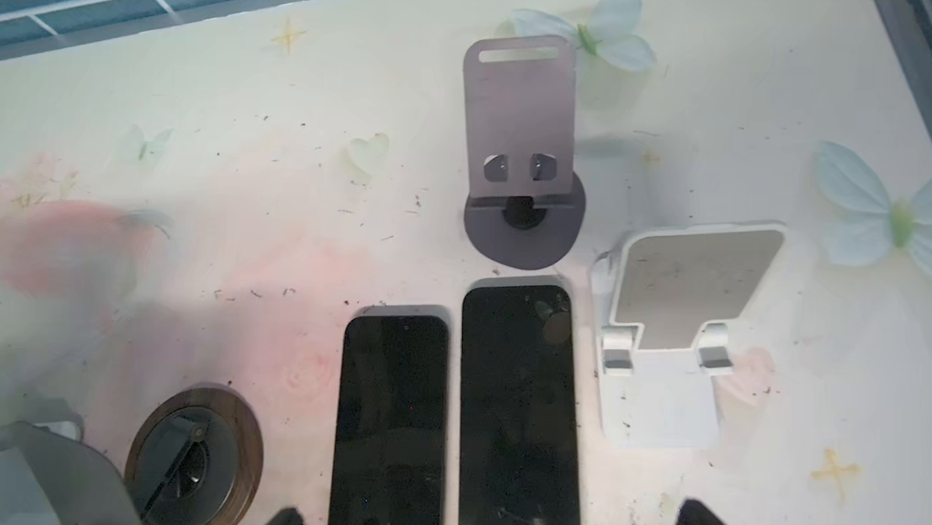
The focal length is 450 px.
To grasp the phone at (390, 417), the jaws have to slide left.
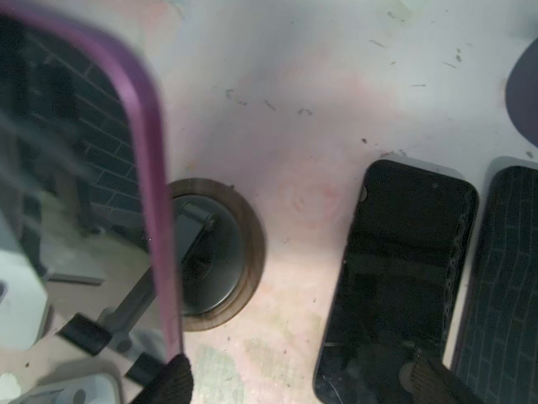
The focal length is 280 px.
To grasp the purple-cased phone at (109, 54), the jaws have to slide left.
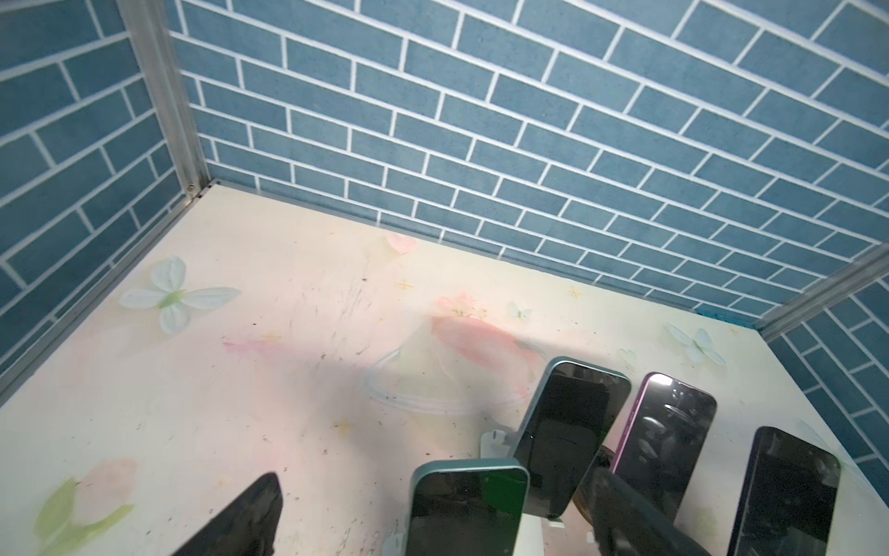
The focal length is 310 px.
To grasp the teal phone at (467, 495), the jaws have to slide right.
